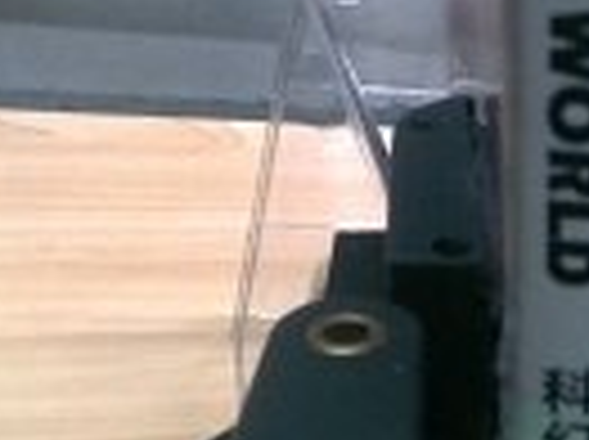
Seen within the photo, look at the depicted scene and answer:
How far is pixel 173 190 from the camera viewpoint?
0.409 m

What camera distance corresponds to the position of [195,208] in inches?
15.80

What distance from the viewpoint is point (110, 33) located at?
5.527ft

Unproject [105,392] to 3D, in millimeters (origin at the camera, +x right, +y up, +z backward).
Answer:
(-58, -54, -323)

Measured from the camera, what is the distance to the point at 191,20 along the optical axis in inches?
69.72

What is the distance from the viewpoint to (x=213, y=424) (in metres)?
0.320

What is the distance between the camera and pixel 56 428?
0.311 metres

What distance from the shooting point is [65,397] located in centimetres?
32.0

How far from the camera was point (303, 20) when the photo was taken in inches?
10.87

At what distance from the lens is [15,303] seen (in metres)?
0.348

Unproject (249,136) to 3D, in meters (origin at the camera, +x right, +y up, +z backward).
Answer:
(-0.019, 0.038, -0.448)
